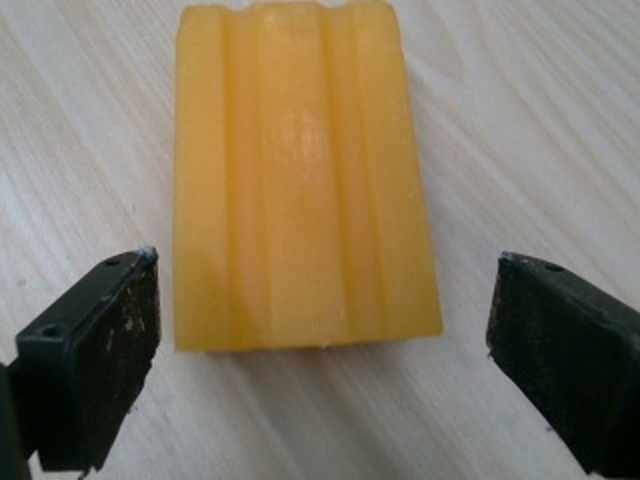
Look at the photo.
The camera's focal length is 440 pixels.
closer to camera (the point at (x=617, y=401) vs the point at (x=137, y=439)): the point at (x=617, y=401)
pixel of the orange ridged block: (x=305, y=175)
